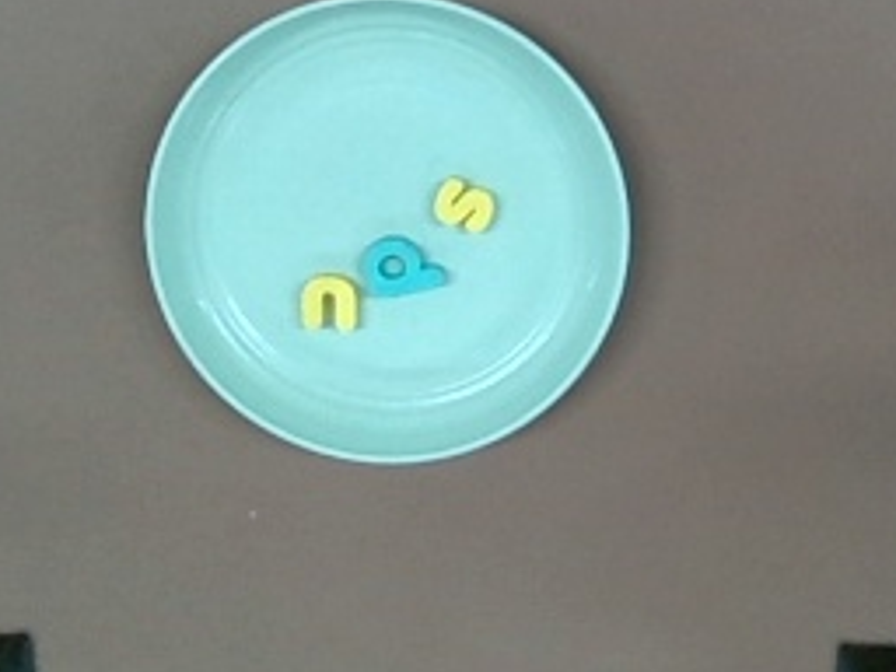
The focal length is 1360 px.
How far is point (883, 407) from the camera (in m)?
0.59
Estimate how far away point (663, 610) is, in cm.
61.5
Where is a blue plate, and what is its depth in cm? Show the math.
Pixel: (306, 155)
Endpoints: (148, 229), (628, 229)
Span in pixels = 628 - 148 = 480 px
True span: about 19.9 cm
Distance = focal length * true span / span in pixels = 1360 * 19.9 / 480 = 56.4 cm
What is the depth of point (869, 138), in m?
0.57
